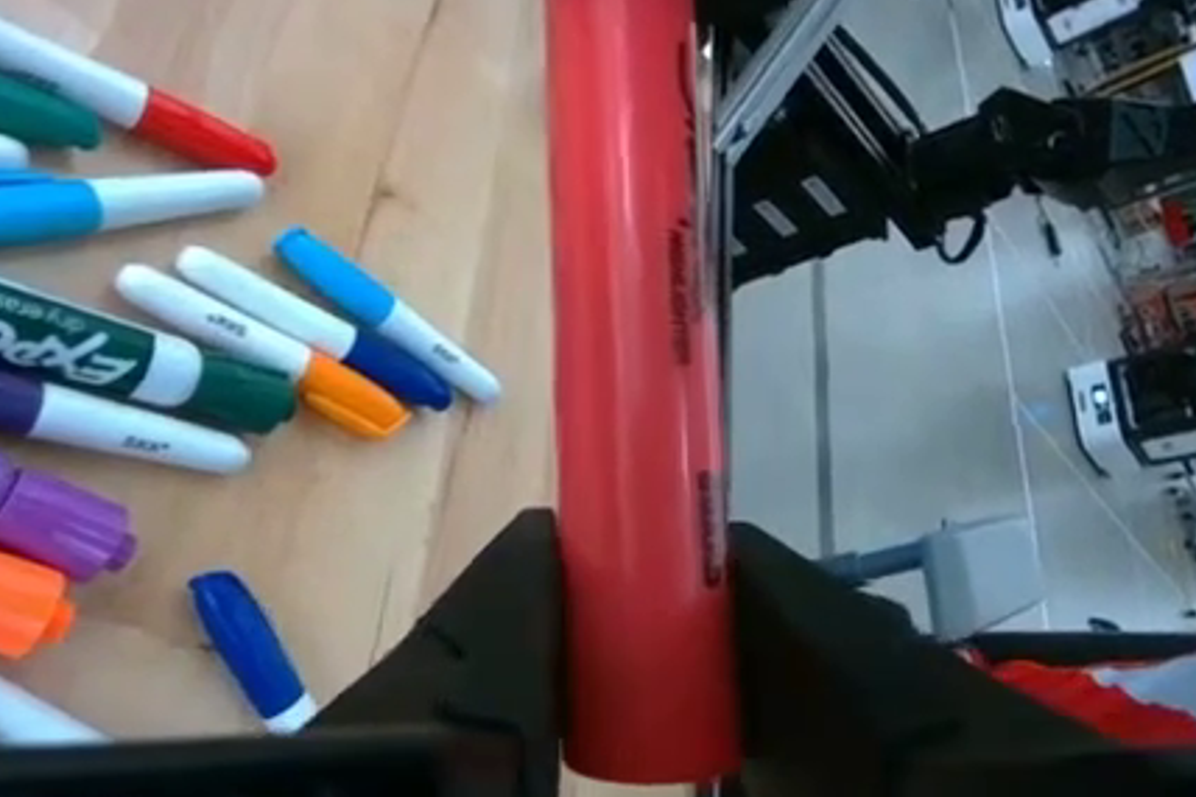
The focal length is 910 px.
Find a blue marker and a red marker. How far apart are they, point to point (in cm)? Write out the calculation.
Blue marker: at (328, 269), depth ~ 25.9 cm
Red marker: at (110, 93), depth ~ 22.2 cm
Gap in the image plane ~ 5.9 cm
Depth gap = 25.9 - 22.2 = 3.7 cm
Total distance = sqrt(gap in the image plane**2 + depth gap**2) = sqrt(5.9**2 + 3.7**2) = 7.0 cm
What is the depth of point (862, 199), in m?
0.654
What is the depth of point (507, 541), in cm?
9.8
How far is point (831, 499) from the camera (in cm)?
234.5
